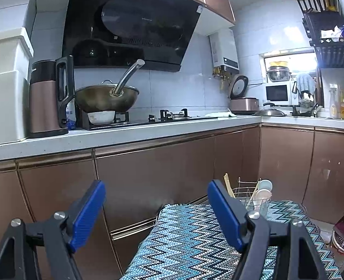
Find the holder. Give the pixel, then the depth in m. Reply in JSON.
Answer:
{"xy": [254, 199], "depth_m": 0.452}

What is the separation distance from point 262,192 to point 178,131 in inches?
15.02

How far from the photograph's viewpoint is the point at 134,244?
0.58 meters

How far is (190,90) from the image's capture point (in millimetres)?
1428

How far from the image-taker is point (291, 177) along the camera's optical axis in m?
0.98

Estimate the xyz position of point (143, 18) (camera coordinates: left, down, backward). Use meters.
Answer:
(0.147, -0.682, -0.746)

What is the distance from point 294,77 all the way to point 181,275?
6.130 feet

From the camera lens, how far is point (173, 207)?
653 mm

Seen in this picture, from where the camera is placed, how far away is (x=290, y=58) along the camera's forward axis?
50.86 inches

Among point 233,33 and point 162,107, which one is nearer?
point 162,107

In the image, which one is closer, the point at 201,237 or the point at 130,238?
the point at 201,237

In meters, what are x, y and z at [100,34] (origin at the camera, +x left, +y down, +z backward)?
(0.386, -0.591, -0.726)

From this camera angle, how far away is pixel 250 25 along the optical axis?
1.46 meters

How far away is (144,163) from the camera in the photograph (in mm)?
584

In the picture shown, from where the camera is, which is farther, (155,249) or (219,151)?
(219,151)

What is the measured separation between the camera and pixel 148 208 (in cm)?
62.0

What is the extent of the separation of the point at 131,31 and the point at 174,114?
56.8 centimetres

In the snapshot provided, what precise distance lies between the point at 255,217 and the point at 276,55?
1955 mm
